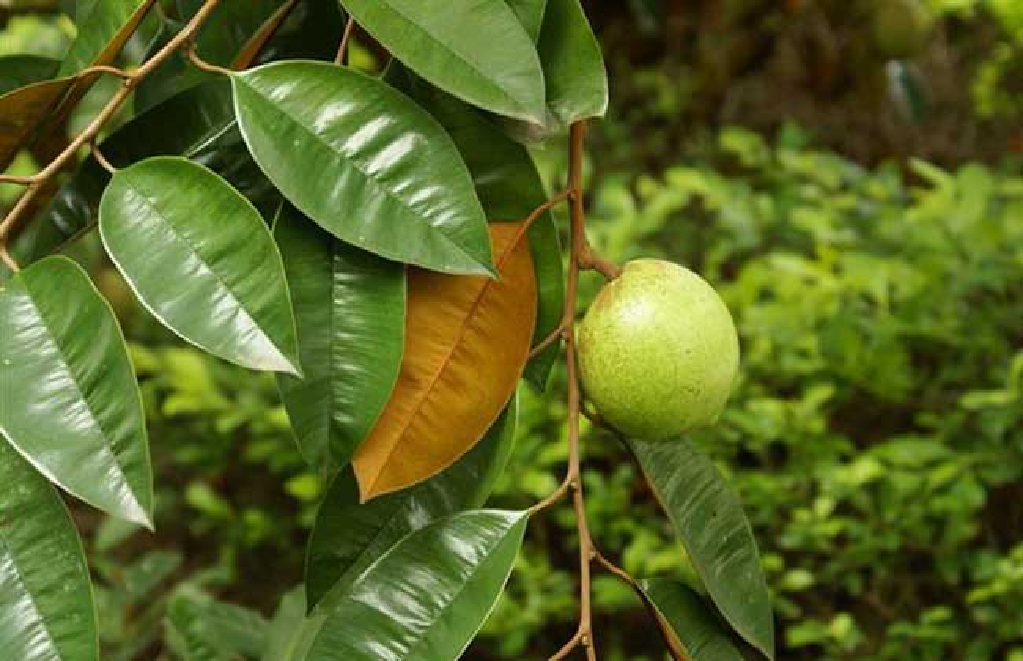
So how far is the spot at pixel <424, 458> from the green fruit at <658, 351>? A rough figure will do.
102 millimetres
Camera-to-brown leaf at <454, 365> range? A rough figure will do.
813 millimetres
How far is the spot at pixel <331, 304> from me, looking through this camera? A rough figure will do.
785 millimetres
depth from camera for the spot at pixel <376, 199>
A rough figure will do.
778 millimetres
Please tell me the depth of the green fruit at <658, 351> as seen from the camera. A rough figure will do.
825 millimetres
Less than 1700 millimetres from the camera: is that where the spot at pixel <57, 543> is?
yes
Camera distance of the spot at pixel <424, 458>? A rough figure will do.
800 millimetres
